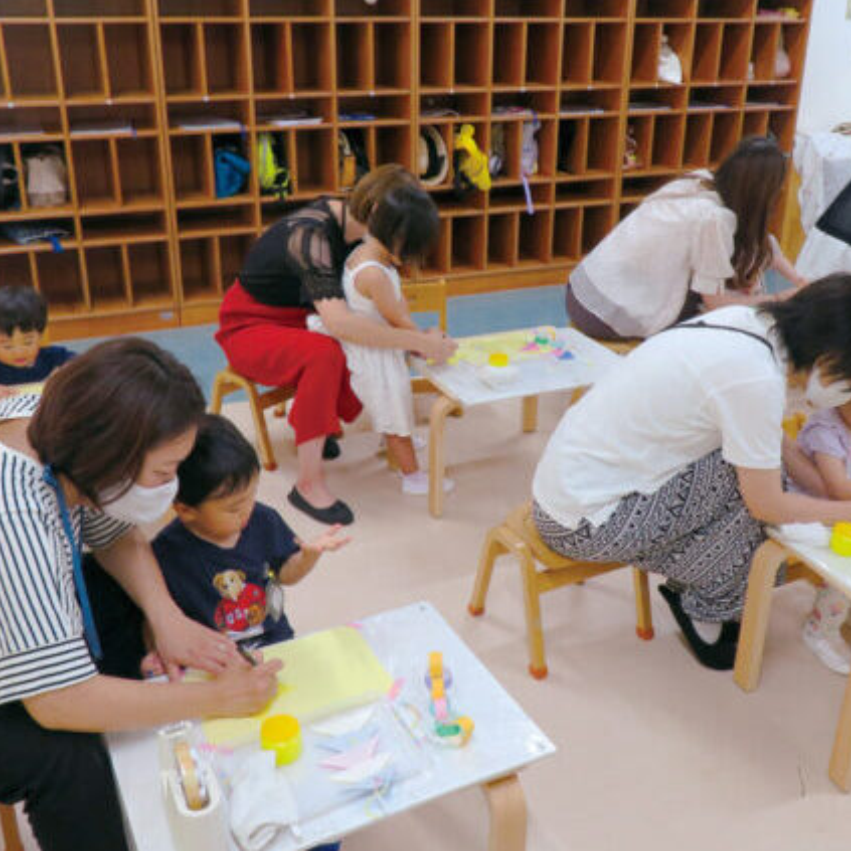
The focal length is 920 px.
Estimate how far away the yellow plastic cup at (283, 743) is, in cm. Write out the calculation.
Edge pixels: (280, 713), (280, 767)
Real span ≈ 7.2 cm
Span in pixels = 767 − 713 = 54 px
Depth = focal length × real span / span in pixels = 920 × 7.2 / 54 = 122.7 cm
